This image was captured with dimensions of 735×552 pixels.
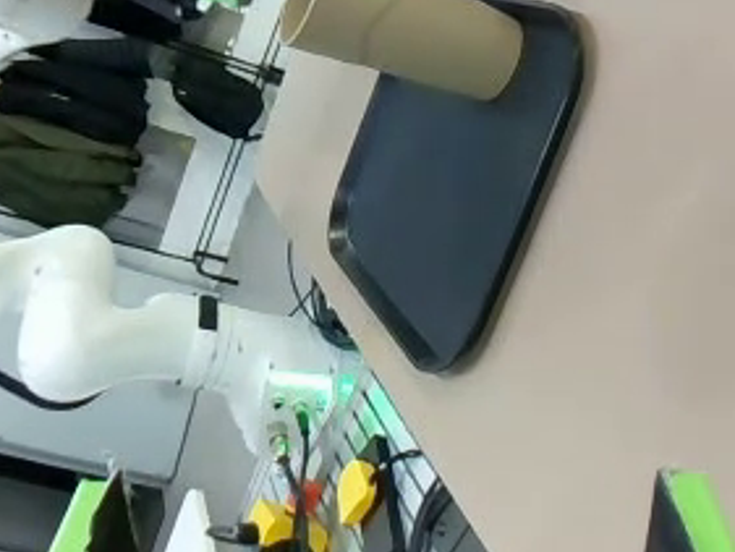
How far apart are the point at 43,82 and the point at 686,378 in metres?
3.902

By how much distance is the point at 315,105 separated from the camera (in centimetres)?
108.5

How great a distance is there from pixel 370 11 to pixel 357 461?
556mm

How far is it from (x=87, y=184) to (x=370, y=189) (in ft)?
11.582

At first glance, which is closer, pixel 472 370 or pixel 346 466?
pixel 472 370

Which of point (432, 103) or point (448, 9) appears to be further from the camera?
point (432, 103)

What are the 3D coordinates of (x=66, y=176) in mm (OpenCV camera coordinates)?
(-1339, -433, 4072)

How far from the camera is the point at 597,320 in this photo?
50.4cm

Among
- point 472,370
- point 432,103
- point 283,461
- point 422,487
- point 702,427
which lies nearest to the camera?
point 702,427

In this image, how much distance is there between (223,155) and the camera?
4.540 metres

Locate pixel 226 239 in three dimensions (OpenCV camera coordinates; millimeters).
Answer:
(-699, -178, 4669)

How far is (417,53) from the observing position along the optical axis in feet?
2.046

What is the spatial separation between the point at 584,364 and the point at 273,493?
75.1 centimetres

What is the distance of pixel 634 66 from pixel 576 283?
13.0cm

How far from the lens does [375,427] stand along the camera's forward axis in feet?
3.472

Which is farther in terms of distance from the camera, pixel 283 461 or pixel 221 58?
pixel 221 58

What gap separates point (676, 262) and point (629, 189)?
6.6 centimetres

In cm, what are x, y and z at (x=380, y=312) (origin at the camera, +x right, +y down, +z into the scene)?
(1.0, 2.9, 73.8)

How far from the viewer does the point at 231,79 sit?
13.743 feet

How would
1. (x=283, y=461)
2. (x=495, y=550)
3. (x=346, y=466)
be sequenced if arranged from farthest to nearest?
1. (x=283, y=461)
2. (x=346, y=466)
3. (x=495, y=550)

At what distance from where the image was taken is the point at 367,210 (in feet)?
2.765

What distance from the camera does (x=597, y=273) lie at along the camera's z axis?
51.4cm

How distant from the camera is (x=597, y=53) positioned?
1.841 ft
